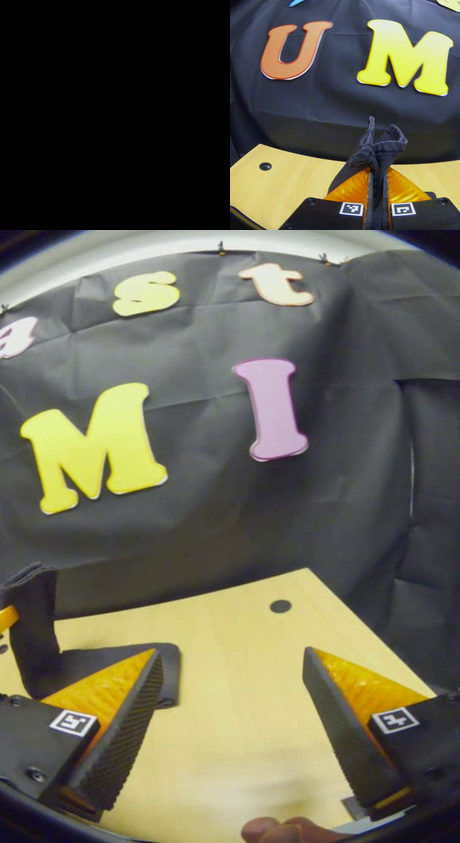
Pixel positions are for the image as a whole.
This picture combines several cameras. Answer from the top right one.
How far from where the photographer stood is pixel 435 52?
0.352m

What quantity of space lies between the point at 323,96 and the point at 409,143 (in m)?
0.384

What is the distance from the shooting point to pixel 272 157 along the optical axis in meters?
0.459

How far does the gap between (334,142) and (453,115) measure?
50.3 centimetres

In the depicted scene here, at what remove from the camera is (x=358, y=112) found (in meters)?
0.449

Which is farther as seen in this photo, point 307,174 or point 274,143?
point 274,143

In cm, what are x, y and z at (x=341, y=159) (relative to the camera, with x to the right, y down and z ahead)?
(-2.1, 20.5, 51.7)

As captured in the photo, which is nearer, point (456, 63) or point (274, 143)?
point (456, 63)

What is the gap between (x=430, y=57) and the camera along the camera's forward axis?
0.361 metres

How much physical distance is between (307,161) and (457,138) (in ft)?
2.196

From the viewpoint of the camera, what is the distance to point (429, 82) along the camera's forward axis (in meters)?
0.386

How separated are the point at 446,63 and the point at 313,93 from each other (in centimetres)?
51.9

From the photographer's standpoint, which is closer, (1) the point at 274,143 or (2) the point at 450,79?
(2) the point at 450,79

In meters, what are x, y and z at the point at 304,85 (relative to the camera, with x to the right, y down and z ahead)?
(-0.149, -0.115, 0.447)

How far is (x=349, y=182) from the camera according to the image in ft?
0.327

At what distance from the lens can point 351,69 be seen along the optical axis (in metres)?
0.414

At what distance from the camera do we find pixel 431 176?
0.372m

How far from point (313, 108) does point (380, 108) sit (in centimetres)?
23.6

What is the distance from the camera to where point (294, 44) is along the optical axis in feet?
1.367

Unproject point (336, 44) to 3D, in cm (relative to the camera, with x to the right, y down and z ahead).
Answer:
(-4.7, -27.5, 39.9)

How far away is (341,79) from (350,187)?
0.390 metres
